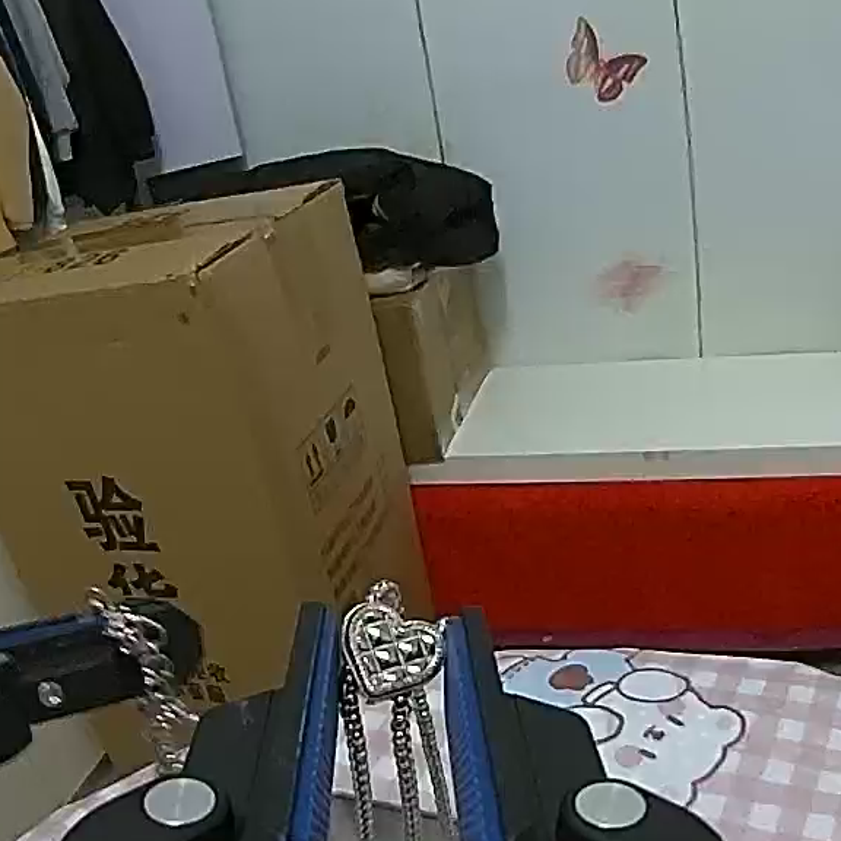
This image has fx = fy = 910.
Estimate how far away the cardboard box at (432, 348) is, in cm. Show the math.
Actual size ~ 24.0 cm
Edge pixels: (422, 281), (448, 442)
Apparent size = sqrt((448 - 422)**2 + (442 - 281)**2) = 163 px
Distance = focal length * actual size / apparent size = 910 * 24.0 / 163 = 134.0 cm
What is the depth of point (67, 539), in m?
1.04
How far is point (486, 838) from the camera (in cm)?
7.7
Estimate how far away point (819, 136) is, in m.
1.19
